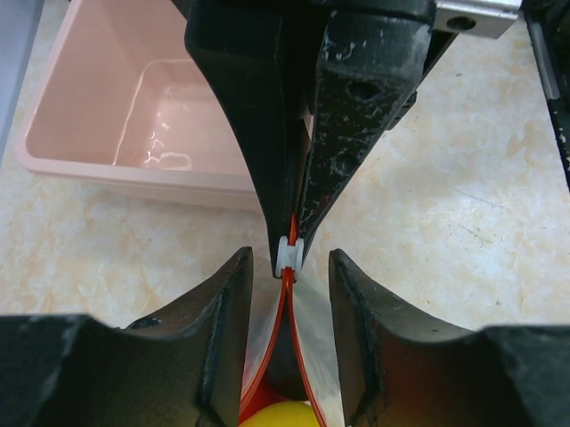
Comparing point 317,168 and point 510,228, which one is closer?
point 317,168

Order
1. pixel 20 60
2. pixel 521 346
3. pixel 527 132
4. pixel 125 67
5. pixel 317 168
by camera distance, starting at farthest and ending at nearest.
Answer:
pixel 20 60, pixel 125 67, pixel 527 132, pixel 317 168, pixel 521 346

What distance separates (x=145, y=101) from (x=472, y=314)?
0.445 m

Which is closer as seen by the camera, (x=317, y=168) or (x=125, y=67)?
(x=317, y=168)

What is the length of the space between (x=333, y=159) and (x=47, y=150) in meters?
0.315

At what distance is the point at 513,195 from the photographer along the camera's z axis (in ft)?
1.171

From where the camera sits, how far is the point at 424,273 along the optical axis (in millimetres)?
349

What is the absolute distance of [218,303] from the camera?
0.090 m

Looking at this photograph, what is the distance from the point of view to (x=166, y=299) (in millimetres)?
386

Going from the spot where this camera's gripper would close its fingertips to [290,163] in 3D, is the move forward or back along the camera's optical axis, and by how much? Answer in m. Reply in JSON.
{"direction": "back", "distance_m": 0.032}

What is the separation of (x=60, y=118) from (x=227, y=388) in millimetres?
339

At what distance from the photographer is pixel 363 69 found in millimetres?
71

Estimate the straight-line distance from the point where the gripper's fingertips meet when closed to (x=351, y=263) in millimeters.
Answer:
31

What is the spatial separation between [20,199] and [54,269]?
0.120 metres

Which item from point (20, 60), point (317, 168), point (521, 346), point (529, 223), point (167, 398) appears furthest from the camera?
point (20, 60)

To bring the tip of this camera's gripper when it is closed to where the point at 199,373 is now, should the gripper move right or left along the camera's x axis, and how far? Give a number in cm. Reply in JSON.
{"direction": "left", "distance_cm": 1.8}

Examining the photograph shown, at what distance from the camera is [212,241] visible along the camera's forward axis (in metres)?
0.397

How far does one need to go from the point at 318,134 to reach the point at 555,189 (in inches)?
14.38

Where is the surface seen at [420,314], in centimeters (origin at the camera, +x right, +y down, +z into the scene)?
(3.3, 2.5, 8.6)

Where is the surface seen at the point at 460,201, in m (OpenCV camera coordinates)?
(0.179, -0.013, 0.364)

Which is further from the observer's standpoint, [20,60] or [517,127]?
[20,60]

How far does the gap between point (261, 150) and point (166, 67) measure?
15.53 inches

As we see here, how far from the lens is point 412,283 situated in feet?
1.144

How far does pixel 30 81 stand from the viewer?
20.59 inches

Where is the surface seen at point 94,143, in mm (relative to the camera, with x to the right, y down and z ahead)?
(-209, -76, 370)

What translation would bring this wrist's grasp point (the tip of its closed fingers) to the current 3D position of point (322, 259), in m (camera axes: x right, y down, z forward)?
(0.034, 0.029, 0.221)

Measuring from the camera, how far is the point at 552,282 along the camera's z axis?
1.075 ft
